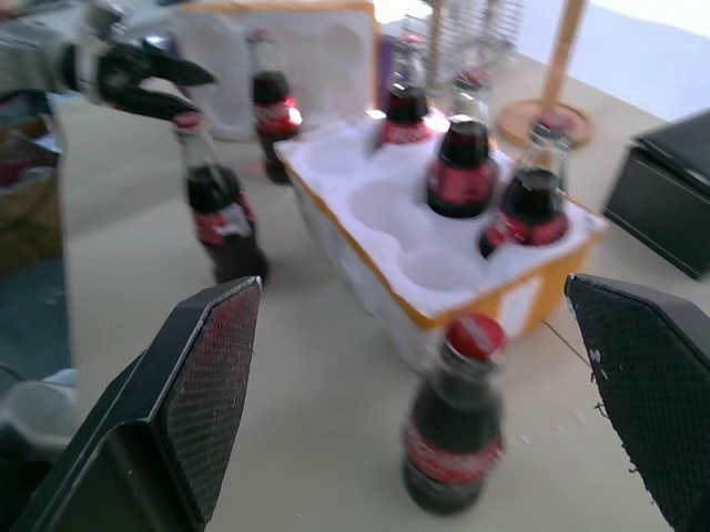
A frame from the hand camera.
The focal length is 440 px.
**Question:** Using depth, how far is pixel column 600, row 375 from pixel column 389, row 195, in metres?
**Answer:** 0.322 m

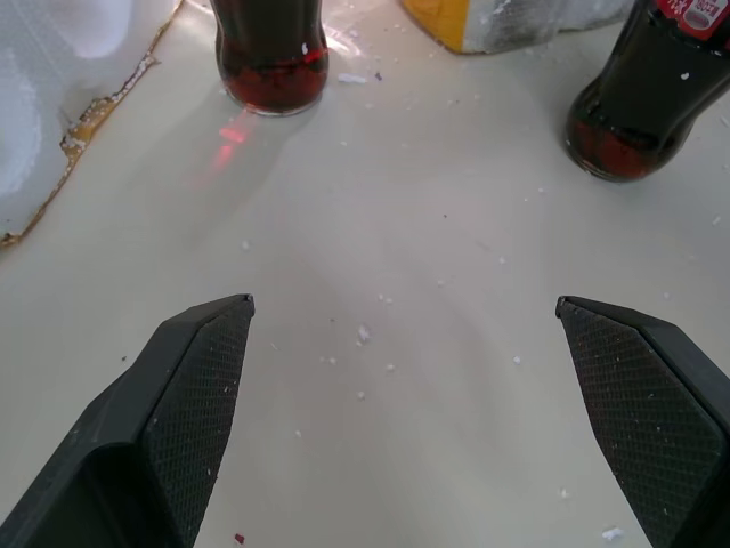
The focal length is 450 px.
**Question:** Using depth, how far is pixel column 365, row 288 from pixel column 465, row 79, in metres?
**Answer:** 0.149 m

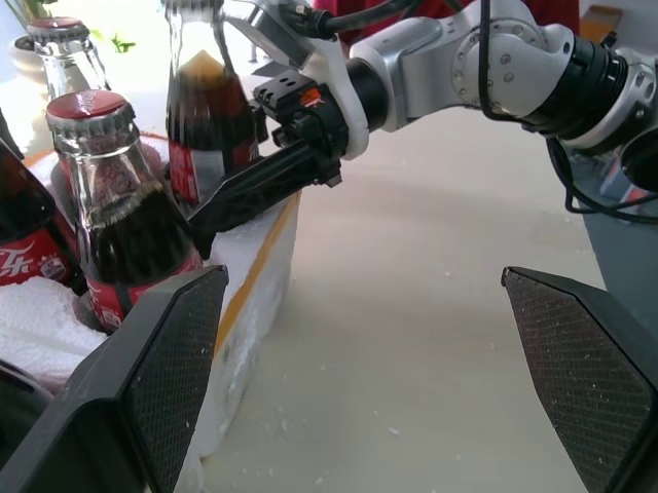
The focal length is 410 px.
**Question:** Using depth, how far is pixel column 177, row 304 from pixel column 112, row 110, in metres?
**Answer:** 0.104 m

